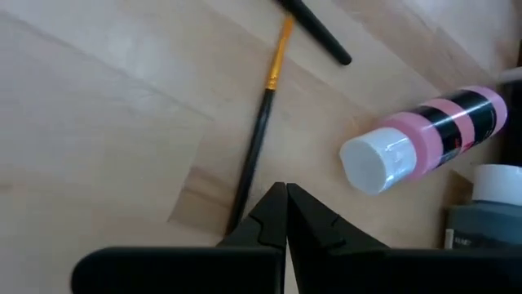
The arm must reach the pink-and-black bottle at (424,140), starting from the orange-ferruled brush at (260,134); which direction across the image is that, right or left?
1. left 2. right
=> 2. right
To list the pink-and-black bottle at (424,140) ahead of the orange-ferruled brush at (260,134) when naming things across the image from one edge to the other, which edge, left or right, do you begin at?
1. right 2. left
=> 1. right
